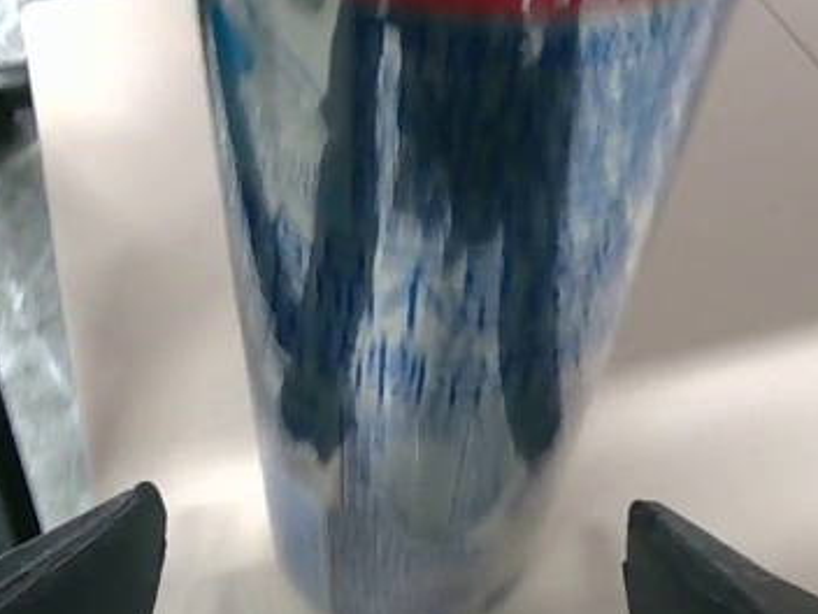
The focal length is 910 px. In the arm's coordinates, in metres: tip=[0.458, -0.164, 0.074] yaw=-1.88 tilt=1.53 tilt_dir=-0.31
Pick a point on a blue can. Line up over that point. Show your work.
Blue can: pixel (454, 103)
Going straight down, the gripper lands at: (386, 601)
Offset right in the picture ≈ 0.003 m
Offset up in the picture ≈ -0.010 m (as if seen from straight overhead; perspective puts the point's pixel above the landing spot)
Picture right, in the arm's axes = (cos(yaw), sin(yaw)) = (cos(-1.88), sin(-1.88)) = (-0.304, -0.953)
Picture up, in the arm's axes = (-sin(yaw), cos(yaw)) = (0.953, -0.304)
Move = offset right × picture right + offset up × picture up = 0.003 × (-0.304, -0.953) + (-0.010) × (0.953, -0.304) = (-0.010, 0.000) m
Goal = tip + move = (0.458, -0.164) + (-0.010, 0.000) = (0.448, -0.164) m
Length of the move = √((-0.010)² + 0.000²) = 0.010 m
Lined up to begin with (within 0.02 m)? 0.010 < 0.02, so yes
